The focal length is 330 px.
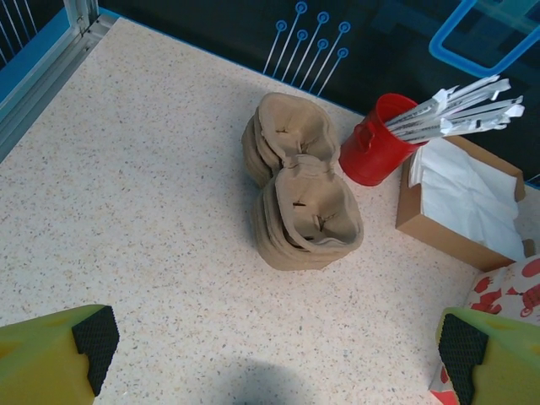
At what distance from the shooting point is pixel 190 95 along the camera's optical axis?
0.511 metres

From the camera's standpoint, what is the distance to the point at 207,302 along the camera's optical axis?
378mm

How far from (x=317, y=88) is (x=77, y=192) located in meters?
0.438

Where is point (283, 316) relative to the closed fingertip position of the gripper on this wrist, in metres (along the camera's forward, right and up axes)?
(0.304, 0.016, -0.105)

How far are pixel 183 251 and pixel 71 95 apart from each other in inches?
10.64

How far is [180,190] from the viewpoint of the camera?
43.2 centimetres

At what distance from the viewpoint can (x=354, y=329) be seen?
1.371ft

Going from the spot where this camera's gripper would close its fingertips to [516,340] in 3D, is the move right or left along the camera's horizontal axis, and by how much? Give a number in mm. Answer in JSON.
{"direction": "right", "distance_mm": 51}

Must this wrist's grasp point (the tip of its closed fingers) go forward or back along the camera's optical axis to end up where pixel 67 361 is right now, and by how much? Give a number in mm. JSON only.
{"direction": "back", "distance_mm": 19}

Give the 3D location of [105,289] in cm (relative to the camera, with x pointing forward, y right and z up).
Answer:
(35.1, -17.6, -9.4)

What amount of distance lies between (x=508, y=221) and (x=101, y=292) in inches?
24.38

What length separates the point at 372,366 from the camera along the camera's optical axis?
40.2 cm

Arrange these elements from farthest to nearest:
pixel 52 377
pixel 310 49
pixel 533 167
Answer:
pixel 533 167 > pixel 310 49 > pixel 52 377

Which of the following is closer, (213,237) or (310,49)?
(213,237)

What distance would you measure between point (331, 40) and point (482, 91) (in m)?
0.239

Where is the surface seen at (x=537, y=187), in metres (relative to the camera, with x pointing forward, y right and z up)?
(0.720, 0.592, 0.032)

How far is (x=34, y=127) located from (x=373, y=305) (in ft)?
1.626

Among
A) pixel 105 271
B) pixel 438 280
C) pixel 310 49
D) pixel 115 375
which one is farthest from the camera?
pixel 310 49

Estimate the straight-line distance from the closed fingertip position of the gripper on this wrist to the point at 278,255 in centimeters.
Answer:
26.4

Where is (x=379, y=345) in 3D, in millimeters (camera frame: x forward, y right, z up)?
(418, 140, -184)

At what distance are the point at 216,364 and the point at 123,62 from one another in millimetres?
449

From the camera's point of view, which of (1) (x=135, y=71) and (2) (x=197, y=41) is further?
(2) (x=197, y=41)

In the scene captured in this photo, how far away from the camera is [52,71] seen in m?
0.470

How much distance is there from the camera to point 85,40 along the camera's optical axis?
526 mm

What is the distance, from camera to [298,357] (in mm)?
380

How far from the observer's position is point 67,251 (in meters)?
0.356

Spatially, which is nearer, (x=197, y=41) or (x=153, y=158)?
(x=153, y=158)
